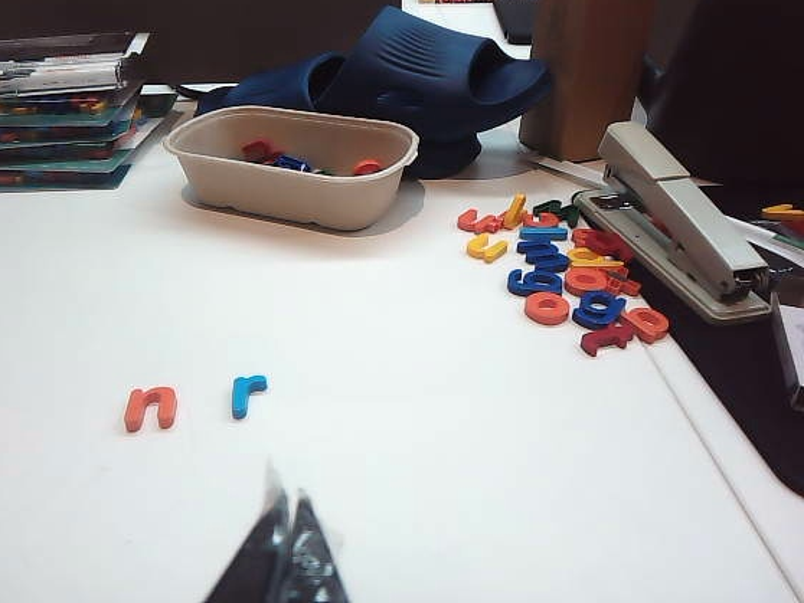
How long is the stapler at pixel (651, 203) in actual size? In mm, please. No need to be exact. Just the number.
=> 146
